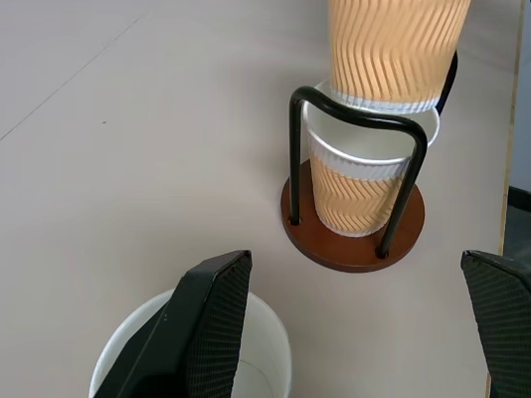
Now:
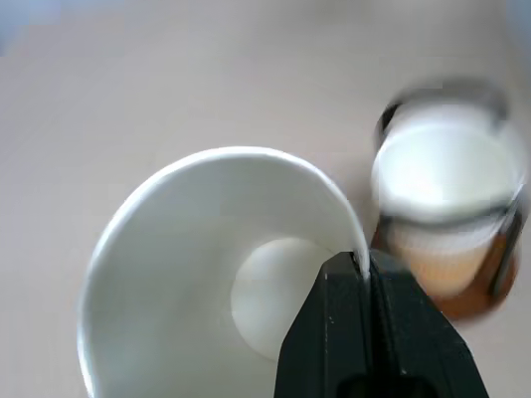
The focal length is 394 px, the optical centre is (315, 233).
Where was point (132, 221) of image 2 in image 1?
moved
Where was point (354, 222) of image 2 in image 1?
moved
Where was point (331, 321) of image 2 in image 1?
on the gripper
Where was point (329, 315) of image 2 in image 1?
on the gripper
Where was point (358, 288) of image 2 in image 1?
on the gripper
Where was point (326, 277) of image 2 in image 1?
on the gripper
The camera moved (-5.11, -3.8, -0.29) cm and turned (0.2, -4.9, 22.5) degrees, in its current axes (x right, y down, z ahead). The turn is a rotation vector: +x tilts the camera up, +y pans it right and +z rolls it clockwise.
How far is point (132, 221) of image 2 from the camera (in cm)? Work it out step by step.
Same point in image 1: it moved, so can't triangulate
Depth by eye ≈ 8.4 cm
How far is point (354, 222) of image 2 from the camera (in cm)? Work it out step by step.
Same point in image 1: it moved, so can't triangulate
Depth by eye ≈ 8.6 cm
